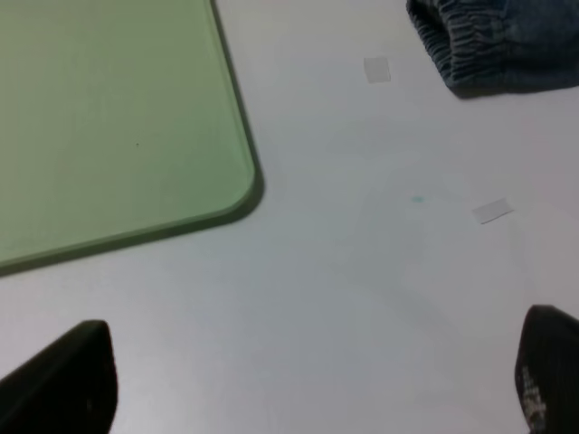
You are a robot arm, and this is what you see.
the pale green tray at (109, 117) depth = 335 mm.
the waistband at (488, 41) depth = 333 mm.
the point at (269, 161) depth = 326 mm.
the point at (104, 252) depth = 301 mm.
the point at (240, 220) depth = 309 mm.
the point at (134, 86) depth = 344 mm.
